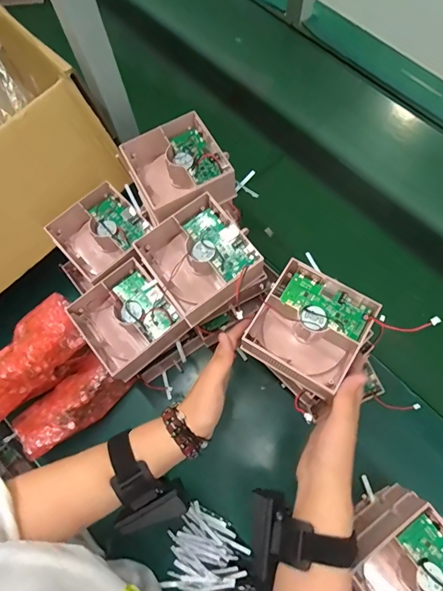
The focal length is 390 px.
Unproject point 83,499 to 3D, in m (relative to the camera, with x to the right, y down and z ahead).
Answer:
(-0.122, 0.180, 0.343)

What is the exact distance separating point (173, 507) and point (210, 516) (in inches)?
5.76

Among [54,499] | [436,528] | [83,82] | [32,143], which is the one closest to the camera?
[54,499]

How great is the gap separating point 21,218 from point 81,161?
0.11m

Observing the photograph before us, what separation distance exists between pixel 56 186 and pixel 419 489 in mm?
634

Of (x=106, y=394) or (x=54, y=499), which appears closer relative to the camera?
(x=54, y=499)

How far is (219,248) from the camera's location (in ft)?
1.36

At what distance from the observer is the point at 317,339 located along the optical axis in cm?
40.8

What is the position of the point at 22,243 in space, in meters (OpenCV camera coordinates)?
(-0.257, -0.067, 0.503)

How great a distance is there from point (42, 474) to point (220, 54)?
2.591 feet

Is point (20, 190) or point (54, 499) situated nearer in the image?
point (54, 499)

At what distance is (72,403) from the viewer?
0.51m

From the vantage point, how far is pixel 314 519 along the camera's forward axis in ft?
1.08

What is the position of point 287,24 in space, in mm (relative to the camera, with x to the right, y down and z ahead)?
(125, -515, 739)

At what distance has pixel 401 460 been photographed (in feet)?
1.78

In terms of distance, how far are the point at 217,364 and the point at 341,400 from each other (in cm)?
11.9

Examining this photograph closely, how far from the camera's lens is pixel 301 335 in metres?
0.41

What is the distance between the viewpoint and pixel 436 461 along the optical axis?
0.53 meters

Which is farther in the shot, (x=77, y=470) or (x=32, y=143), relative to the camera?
(x=32, y=143)

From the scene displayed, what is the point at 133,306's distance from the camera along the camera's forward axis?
1.490ft

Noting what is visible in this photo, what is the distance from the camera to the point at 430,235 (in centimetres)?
70.4

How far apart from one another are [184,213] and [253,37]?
1.782ft

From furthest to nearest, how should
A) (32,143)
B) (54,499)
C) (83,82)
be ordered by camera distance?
1. (83,82)
2. (32,143)
3. (54,499)
